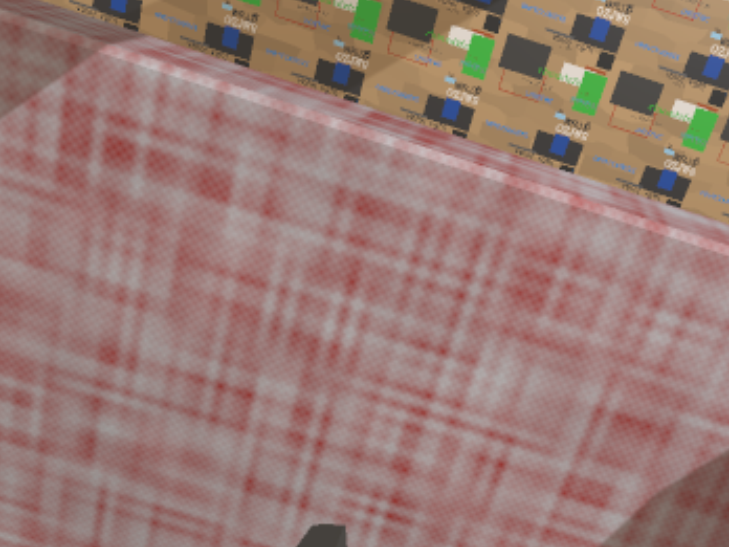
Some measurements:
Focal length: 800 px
Prompt: Is the spot at (26, 244) or the spot at (604, 263) the nearer one?
1) the spot at (604, 263) 2) the spot at (26, 244)
Response: 1

Prompt: Now find how far the spot at (32, 122) is from the spot at (323, 501).
1) 5.0 inches 2) 10.6 inches 3) 22.5 inches
Response: 1

Prompt: How far is the spot at (32, 122) from me, looking through this camera?
1) 8.3 inches 2) 5.4 inches
Response: 1

Prompt: The spot at (344, 174) from the spot at (560, 537), distance?
1) 4.7 inches 2) 8.5 inches 3) 15.5 inches
Response: 1

